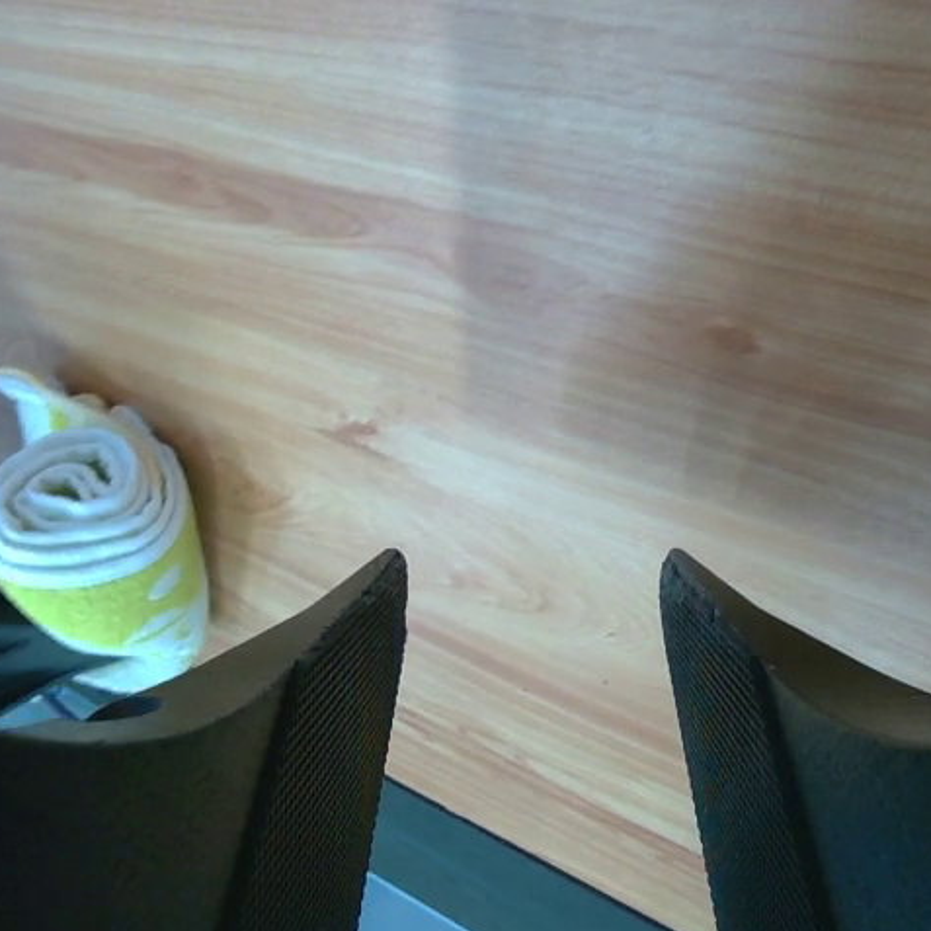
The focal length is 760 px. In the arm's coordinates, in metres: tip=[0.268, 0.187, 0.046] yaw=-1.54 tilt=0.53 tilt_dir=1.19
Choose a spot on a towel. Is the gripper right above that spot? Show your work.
Towel: pixel (90, 541)
Spot straight below the gripper: (602, 478)
Error right in the picture ≈ -0.157 m
Error up in the picture ≈ -0.057 m
Picture right, in the arm's axes = (cos(yaw), sin(yaw)) = (cos(-1.54), sin(-1.54)) = (0.031, -1.000)
Picture up, in the arm's axes = (-sin(yaw), cos(yaw)) = (1.000, 0.031)
Move = error right × picture right + error up × picture up = -0.157 × (0.031, -1.000) + (-0.057) × (1.000, 0.031) = (-0.062, 0.155) m
New position = tip + move = (0.268, 0.187) + (-0.062, 0.155) = (0.206, 0.342) m
Distance to move = √((-0.062)² + 0.155²) = 0.167 m
Lined up (within 0.02 m)? 0.167 ≥ 0.02, so no
